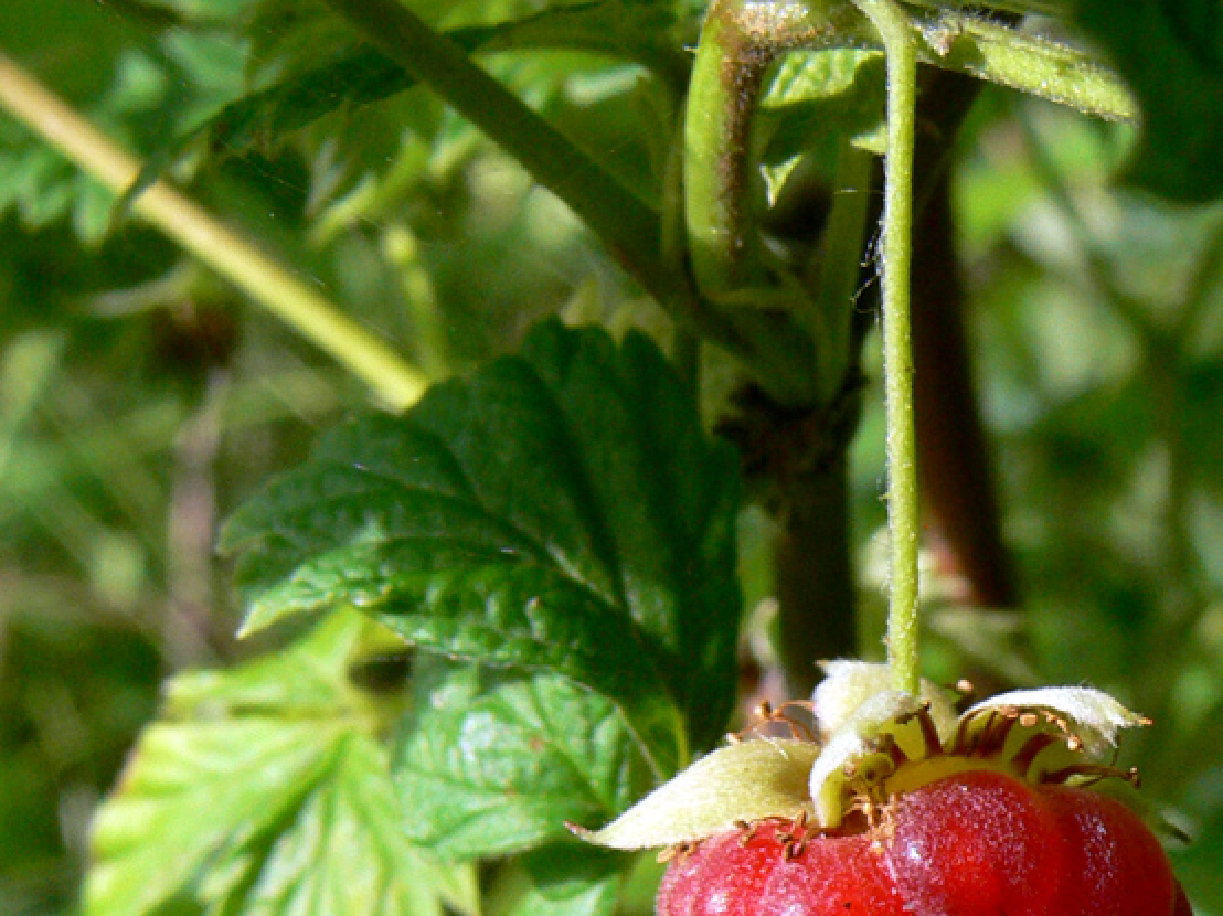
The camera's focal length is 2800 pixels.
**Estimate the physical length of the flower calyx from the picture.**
Around 1.7 cm, longest side.

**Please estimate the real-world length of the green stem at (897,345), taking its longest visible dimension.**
Around 1.9 cm long.

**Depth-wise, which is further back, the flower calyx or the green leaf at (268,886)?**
Looks like the green leaf.

